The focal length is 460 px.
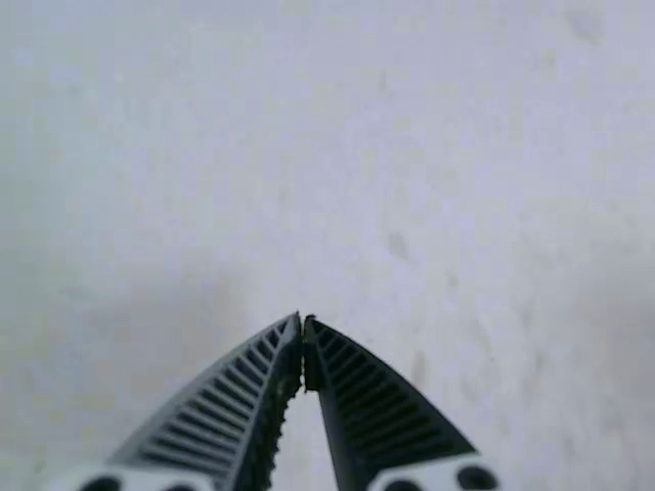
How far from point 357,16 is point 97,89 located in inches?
4.23

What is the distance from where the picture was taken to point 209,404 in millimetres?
92

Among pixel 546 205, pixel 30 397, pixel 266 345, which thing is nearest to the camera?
pixel 266 345

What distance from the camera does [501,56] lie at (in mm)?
194

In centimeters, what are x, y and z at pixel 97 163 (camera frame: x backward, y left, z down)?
(-16.8, 8.3, -3.0)

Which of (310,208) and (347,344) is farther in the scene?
(310,208)

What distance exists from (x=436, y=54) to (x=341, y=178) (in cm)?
7.1

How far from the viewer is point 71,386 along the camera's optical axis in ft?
0.489

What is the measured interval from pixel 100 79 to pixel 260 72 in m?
0.060

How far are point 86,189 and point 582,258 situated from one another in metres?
0.179

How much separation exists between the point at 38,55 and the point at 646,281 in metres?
0.241

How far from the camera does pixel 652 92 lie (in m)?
0.192

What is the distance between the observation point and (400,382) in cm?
10.1

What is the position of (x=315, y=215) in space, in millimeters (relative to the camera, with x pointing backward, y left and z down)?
(-167, 4, -11)

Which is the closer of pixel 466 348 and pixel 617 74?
pixel 466 348

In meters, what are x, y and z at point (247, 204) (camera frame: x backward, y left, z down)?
(-0.167, 0.029, -0.015)

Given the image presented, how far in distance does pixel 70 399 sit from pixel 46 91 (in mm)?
112

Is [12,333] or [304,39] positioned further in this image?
[304,39]

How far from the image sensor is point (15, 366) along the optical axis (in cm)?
14.9

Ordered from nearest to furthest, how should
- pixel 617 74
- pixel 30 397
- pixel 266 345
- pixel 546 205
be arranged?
pixel 266 345 < pixel 30 397 < pixel 546 205 < pixel 617 74

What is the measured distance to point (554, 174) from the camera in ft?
0.576

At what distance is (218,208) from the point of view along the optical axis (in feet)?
0.544

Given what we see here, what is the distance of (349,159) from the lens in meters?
0.173
